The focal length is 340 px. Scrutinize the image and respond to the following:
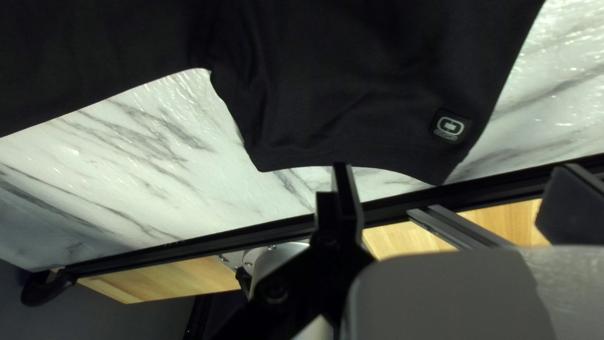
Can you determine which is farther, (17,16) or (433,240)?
(433,240)

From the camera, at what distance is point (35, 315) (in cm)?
51.2

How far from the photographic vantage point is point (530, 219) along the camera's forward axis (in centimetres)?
33.3

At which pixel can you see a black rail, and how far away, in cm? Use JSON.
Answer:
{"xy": [188, 242], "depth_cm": 39.6}

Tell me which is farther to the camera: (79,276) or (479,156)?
(79,276)

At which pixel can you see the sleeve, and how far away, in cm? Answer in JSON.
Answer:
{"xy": [352, 113], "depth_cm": 22.8}

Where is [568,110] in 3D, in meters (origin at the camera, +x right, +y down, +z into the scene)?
(0.173, -0.044, 0.220)

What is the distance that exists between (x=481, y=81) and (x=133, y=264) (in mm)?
429

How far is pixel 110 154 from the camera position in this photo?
287mm

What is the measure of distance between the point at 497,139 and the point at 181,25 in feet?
0.728

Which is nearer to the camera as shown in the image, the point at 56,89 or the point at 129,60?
the point at 129,60

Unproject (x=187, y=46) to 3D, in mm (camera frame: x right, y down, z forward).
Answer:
(-68, -77, 199)

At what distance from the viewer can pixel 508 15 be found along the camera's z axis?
174mm

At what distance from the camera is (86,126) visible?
26.3cm

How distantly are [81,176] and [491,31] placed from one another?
342 mm

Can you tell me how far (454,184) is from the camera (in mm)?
288

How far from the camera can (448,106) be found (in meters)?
0.220

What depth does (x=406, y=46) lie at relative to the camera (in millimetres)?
193

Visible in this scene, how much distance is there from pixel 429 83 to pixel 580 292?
0.544 feet
